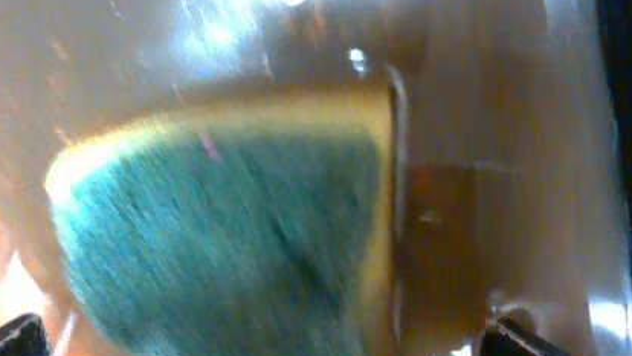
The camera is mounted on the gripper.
depth reading for the spot at pixel (496, 184) (cm): 9.3
depth reading for the spot at pixel (426, 251) (cm): 9.7
depth reading for the spot at pixel (348, 292) (cm): 9.2
depth reading for the spot at pixel (51, 165) (cm): 9.6
depth reading for the spot at pixel (144, 61) (cm): 9.0
depth reading for the spot at pixel (510, 55) (cm): 8.8
the spot at pixel (58, 150) camera distance (cm): 9.5
line length the spot at pixel (58, 150) to the spot at pixel (144, 61) (cm): 2.6
